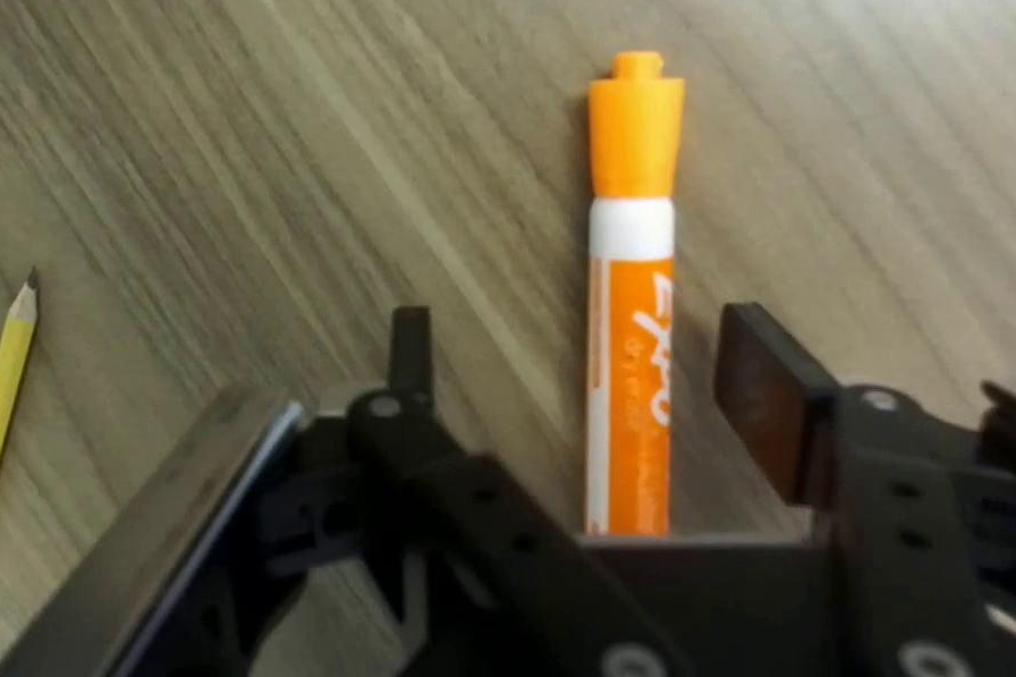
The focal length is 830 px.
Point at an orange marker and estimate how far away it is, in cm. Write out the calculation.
Position in the image: (636, 100)
Opposite edges: (589, 293), (671, 293)
Size in the image = 671 - 589 = 82 px
Actual size ~ 1.7 cm
Depth = focal length * actual size / size in the image = 830 * 1.7 / 82 = 17.2 cm
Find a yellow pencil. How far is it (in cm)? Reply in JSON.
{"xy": [22, 315], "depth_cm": 21.1}
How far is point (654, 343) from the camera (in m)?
0.175
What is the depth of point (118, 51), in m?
0.198
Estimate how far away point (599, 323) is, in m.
0.178
